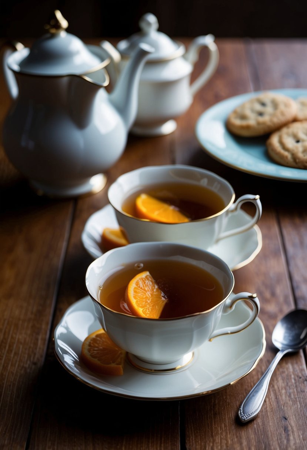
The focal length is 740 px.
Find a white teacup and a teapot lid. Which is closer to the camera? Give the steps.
White teacup: at (173, 331), depth ≈ 49.3 cm
Teapot lid: at (60, 53), depth ≈ 69.1 cm
Comparison: 49.3 < 69.1
Answer: white teacup
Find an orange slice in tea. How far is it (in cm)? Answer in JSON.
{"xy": [158, 210], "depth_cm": 62.9}
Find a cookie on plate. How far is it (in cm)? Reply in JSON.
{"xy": [262, 114], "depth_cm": 79.1}
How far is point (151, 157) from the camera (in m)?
0.804
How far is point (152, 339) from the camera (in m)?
0.497
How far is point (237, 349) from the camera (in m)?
0.531
